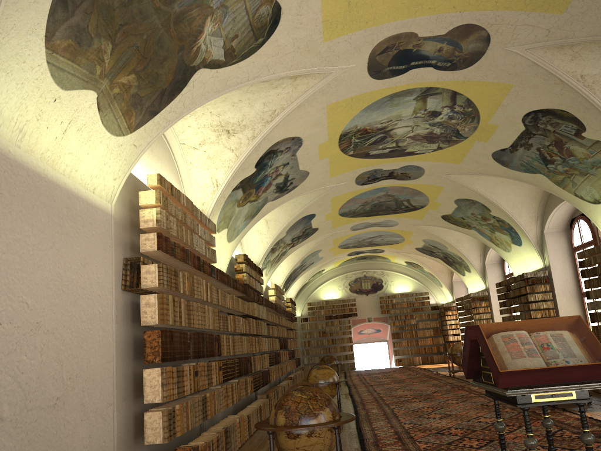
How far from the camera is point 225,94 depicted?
30.0 feet

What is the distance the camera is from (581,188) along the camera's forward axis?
14.5 metres

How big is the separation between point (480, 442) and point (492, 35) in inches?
295

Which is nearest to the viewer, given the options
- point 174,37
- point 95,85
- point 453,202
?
point 95,85

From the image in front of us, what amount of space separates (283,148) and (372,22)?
4379mm

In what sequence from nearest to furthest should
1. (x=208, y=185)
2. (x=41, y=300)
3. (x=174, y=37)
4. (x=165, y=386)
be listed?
1. (x=41, y=300)
2. (x=174, y=37)
3. (x=165, y=386)
4. (x=208, y=185)

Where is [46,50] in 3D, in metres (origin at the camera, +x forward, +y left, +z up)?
(5.41, 2.64, 1.92)

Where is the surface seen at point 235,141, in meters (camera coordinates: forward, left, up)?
(11.61, 1.46, 2.10)

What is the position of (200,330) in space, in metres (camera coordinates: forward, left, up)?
(12.04, 2.32, -2.20)

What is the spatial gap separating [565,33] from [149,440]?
996 cm

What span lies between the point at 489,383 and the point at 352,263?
101ft

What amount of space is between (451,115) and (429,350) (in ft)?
80.8

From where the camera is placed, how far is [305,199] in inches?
732

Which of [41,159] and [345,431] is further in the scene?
[345,431]

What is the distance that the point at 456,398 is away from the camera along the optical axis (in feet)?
49.8

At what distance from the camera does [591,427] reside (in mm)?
9365

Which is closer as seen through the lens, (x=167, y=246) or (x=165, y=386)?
(x=165, y=386)

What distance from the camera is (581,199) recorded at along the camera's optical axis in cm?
1494

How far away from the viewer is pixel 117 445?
7.33 m

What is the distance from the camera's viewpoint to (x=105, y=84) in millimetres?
6528

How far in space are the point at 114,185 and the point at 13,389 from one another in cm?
350

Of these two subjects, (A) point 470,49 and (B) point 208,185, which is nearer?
(A) point 470,49

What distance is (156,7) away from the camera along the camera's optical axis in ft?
21.1
